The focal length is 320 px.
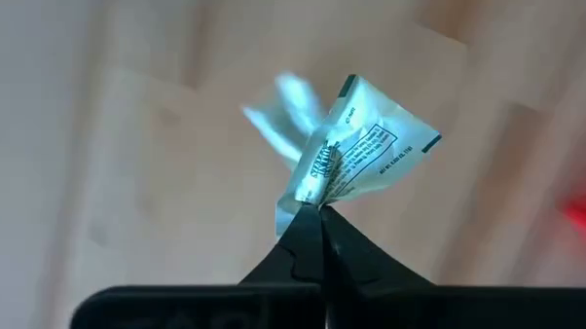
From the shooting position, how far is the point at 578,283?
244mm

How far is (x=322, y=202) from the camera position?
0.112 m

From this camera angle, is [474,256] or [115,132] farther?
[474,256]

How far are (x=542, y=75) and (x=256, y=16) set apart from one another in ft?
0.577

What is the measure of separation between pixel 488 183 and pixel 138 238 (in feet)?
0.707

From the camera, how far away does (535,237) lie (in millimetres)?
224

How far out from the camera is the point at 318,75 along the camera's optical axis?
0.166m

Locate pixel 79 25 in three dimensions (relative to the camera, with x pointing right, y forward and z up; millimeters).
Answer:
(-95, 139, 62)

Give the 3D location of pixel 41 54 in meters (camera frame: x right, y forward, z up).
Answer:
(-0.112, 0.139, 0.049)

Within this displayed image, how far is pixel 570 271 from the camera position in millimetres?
239

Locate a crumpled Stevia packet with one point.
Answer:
[357,150]

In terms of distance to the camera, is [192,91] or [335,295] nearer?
[335,295]

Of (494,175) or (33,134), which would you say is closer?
(33,134)

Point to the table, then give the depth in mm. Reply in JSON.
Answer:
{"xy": [125, 136], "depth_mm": 154}

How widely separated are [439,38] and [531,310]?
0.171 meters

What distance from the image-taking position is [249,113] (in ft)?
0.537

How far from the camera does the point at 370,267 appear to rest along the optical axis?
66 millimetres

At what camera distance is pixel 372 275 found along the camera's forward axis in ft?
0.203

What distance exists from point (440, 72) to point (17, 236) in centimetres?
24.0
